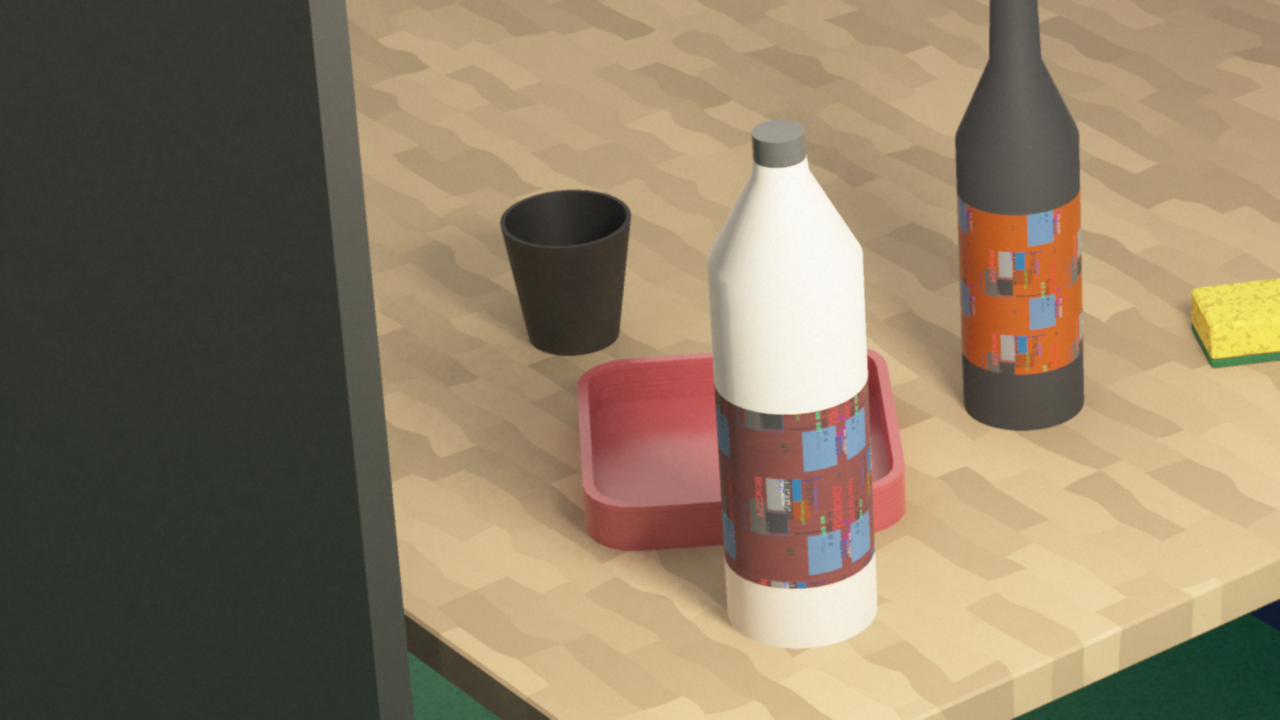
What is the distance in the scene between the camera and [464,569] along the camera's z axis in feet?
9.66

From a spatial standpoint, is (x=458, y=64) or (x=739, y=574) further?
(x=458, y=64)

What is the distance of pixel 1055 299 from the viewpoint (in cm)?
301.7

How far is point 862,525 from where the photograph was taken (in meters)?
2.83

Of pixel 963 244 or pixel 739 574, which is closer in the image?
pixel 739 574

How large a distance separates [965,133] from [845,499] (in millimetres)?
295

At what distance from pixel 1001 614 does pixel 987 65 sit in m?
0.35

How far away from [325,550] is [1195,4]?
50.85 inches

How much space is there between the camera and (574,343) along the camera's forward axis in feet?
10.41

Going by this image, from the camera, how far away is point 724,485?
2.82m

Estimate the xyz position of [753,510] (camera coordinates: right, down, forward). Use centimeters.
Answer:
(6.5, 8.6, 280.8)

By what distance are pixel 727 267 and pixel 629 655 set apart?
25.0 cm

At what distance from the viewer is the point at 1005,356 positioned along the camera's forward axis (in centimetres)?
303.2

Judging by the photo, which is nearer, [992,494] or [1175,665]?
[992,494]

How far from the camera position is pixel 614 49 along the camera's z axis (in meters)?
3.60

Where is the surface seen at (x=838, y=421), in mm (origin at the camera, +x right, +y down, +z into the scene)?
(113, 35, 2781)

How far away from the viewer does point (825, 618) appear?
283.4cm
